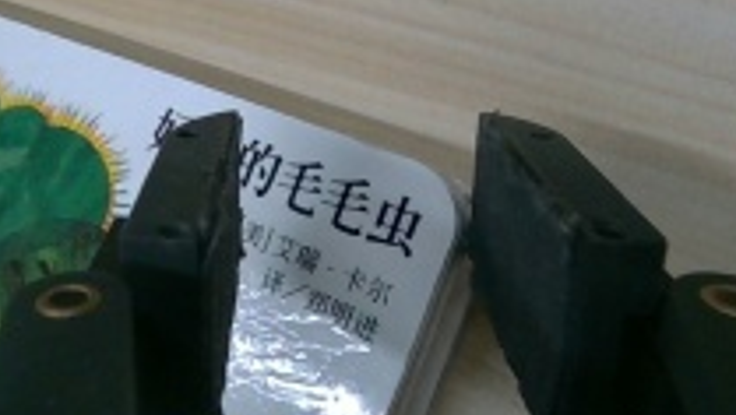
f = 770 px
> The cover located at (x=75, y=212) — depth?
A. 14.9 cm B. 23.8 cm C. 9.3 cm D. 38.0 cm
A.
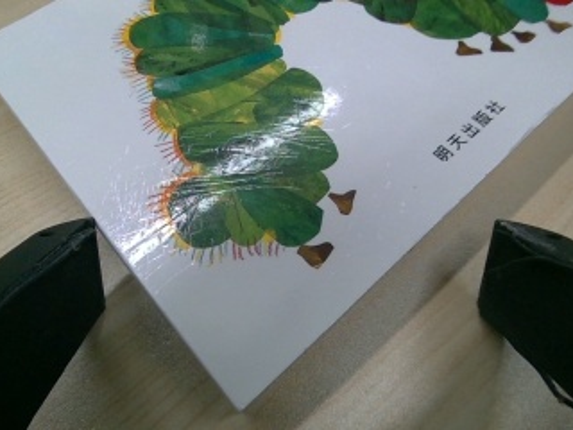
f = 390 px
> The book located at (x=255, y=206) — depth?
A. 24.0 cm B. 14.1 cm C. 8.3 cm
C.
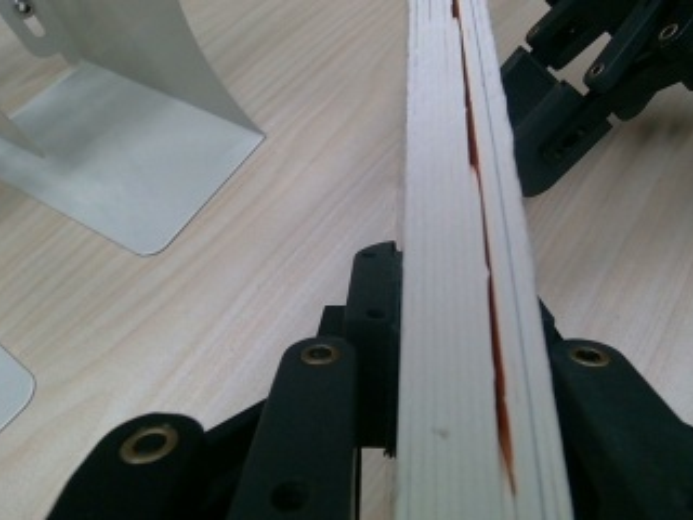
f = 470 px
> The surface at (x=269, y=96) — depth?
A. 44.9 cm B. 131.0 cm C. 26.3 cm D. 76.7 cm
C.
